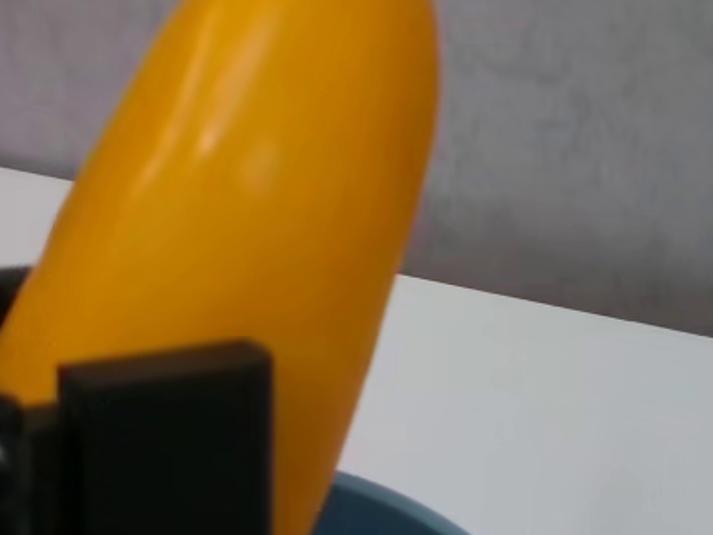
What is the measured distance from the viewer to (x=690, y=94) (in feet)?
1.522

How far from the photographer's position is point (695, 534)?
39.5 cm

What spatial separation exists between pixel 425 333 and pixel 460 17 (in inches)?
5.57

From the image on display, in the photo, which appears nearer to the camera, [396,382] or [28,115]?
[396,382]

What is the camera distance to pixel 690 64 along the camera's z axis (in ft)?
1.499

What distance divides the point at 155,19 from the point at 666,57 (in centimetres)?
25.8

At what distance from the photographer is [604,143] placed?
49.4cm

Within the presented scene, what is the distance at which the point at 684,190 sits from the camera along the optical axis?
48.9cm

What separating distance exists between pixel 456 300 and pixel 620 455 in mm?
123

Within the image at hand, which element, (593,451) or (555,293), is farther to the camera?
(555,293)

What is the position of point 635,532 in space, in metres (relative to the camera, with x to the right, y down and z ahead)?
(0.101, 0.096, 0.398)

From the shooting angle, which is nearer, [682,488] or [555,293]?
[682,488]

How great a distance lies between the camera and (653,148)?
485 millimetres

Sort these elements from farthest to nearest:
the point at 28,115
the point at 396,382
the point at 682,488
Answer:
the point at 28,115, the point at 396,382, the point at 682,488

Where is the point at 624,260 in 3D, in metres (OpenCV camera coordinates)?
(0.127, -0.003, 0.524)

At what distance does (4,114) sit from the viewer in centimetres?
66.1

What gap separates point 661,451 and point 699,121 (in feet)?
0.462

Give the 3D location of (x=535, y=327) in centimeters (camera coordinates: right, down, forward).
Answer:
(8.2, 2.8, 50.2)

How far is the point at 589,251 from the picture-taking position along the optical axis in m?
0.530

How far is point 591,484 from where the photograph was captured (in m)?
0.420

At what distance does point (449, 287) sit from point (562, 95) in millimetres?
106

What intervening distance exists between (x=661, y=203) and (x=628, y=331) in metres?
0.059

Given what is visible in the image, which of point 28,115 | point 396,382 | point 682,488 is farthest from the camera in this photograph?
point 28,115
